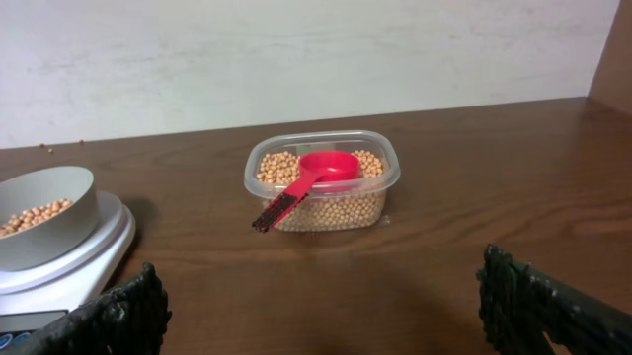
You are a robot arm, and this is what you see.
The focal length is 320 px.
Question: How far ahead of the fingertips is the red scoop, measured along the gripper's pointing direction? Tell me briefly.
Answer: Still 24.7 centimeters.

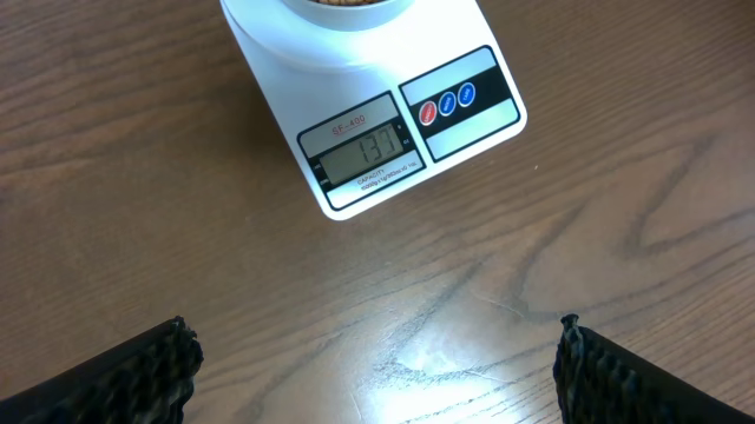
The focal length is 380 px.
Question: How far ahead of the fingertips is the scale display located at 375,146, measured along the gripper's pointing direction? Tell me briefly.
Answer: Still 17.1 centimeters.

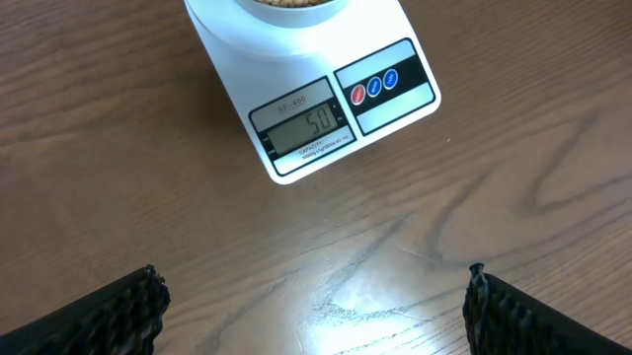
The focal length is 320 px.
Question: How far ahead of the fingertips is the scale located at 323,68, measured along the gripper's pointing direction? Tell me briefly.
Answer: Still 18.8 centimeters.

